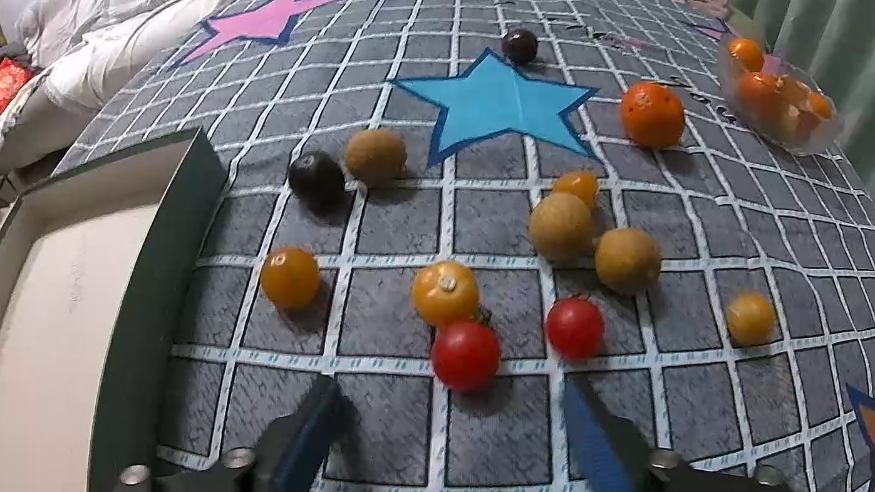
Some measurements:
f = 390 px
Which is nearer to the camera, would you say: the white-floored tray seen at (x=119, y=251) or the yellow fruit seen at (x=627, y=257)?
yellow fruit

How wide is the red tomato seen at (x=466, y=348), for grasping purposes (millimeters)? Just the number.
21

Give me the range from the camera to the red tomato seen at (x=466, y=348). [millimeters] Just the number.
112

